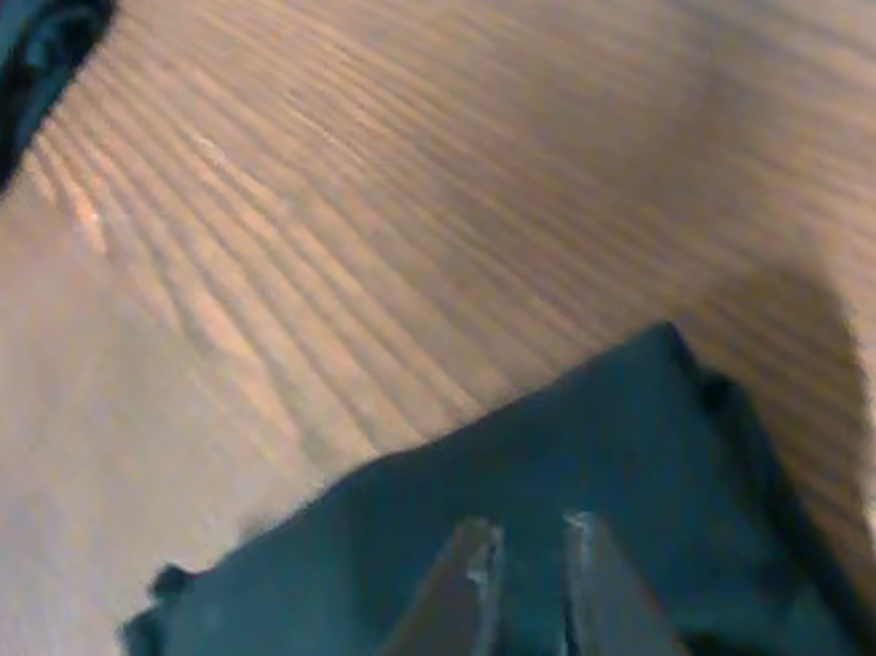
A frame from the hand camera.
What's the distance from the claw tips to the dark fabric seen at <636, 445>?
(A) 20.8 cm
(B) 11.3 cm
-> (B)
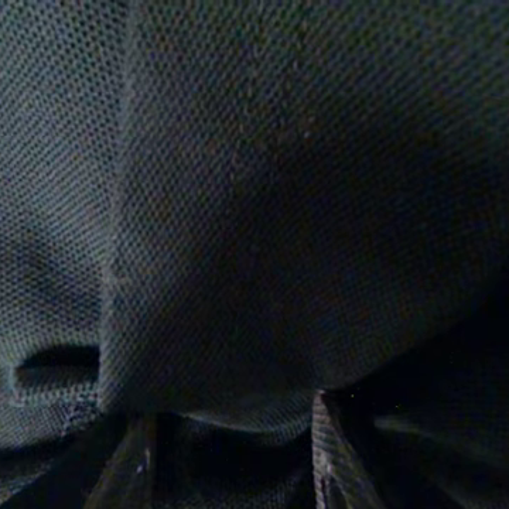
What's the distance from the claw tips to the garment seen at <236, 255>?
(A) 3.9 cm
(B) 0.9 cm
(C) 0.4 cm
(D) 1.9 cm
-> (A)
